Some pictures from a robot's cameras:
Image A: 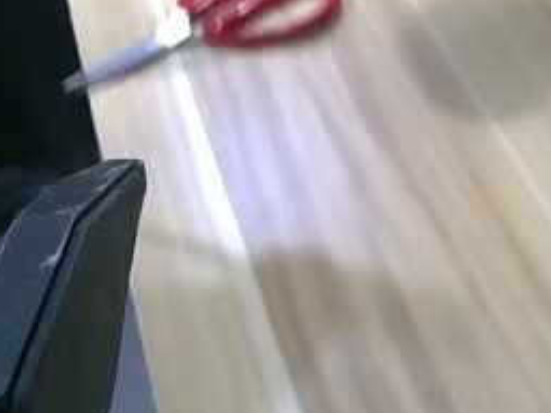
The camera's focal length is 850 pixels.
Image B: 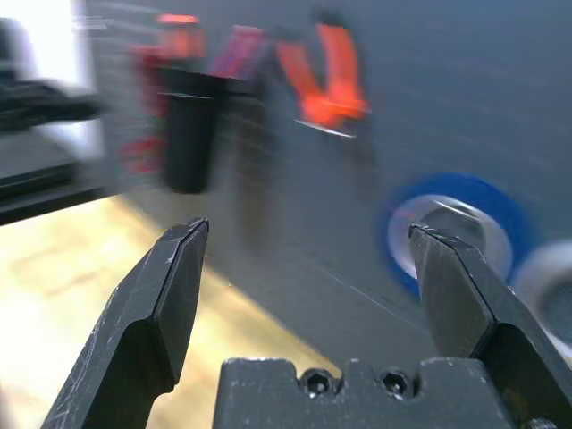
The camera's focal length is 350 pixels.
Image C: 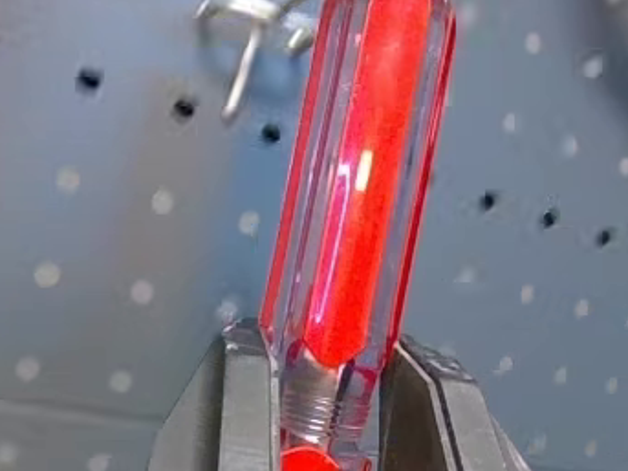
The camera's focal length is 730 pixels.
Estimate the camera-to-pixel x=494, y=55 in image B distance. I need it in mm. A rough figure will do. 234
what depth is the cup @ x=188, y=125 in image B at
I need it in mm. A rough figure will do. 332
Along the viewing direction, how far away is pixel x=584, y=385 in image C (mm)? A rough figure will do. 238
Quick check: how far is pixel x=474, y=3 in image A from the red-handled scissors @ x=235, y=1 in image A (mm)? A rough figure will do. 141
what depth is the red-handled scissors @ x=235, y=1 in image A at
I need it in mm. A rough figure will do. 504
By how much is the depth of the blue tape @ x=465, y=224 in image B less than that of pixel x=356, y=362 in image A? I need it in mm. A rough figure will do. 85
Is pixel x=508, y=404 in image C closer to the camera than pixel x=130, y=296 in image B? No
